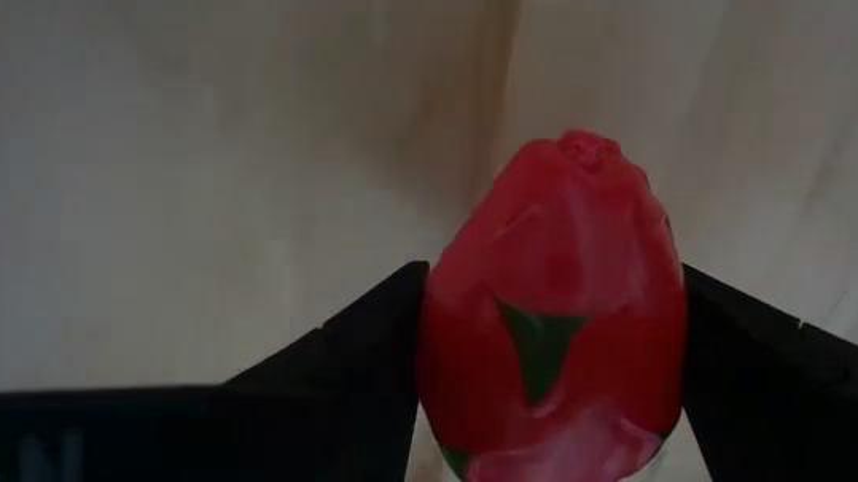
- the red fruit at (551,325) observed depth: 2.9in
